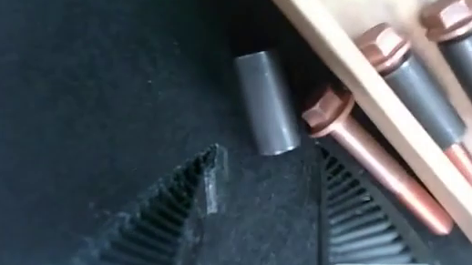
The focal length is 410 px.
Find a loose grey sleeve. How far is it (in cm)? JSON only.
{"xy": [266, 99], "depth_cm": 13.8}
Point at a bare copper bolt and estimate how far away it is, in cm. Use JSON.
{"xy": [377, 173], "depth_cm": 15.3}
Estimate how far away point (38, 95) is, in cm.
14.7
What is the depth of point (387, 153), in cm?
15.5
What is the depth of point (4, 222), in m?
0.152
